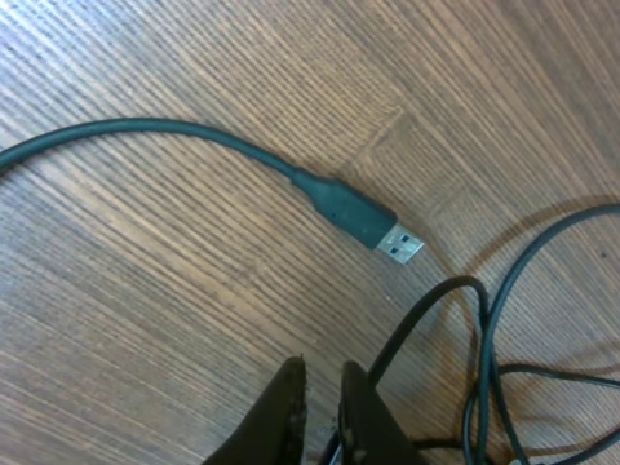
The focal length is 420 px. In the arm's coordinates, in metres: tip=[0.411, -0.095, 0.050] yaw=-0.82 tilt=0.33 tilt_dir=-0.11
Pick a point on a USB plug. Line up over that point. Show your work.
USB plug: pixel (354, 212)
Spot straight below the gripper: (282, 287)
Gap right in the picture ≈ 0.023 m
Gap up in the picture ≈ 0.029 m
Picture right, in the arm's axes = (cos(yaw), sin(yaw)) = (cos(-0.82), sin(-0.82)) = (0.682, -0.731)
Picture up, in the arm's axes = (-sin(yaw), cos(yaw)) = (0.731, 0.682)
Move = gap right × picture right + gap up × picture up = 0.023 × (0.682, -0.731) + 0.029 × (0.731, 0.682) = (0.037, 0.003) m
New position = tip + move = (0.411, -0.095) + (0.037, 0.003) = (0.448, -0.092) m
Length of the move = √(0.037² + 0.003²) = 0.037 m
Lined up before the move (within 0.02 m)? 0.037 ≥ 0.02, so no
